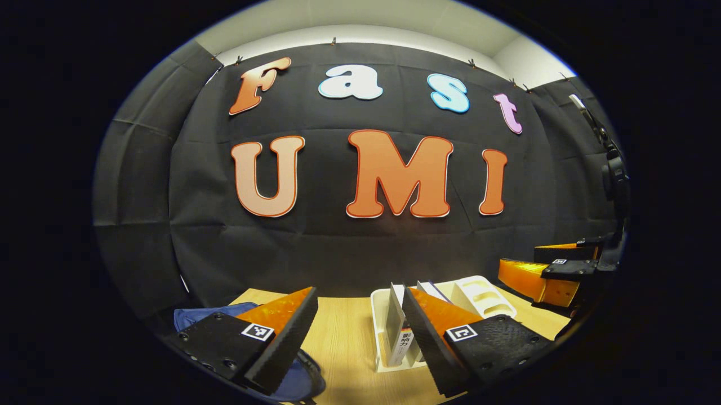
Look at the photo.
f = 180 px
Q: Is the point at column 383, row 111 less than 250mm out from the lens?
A: no
Q: The wooden table @ column 343, row 332 — depth? Roughly is fine.
A: Close to 457mm.
Q: I'm wondering how far the point at column 347, row 242 is from the point at column 243, row 232. Roughly is fine.
A: Just about 441mm.
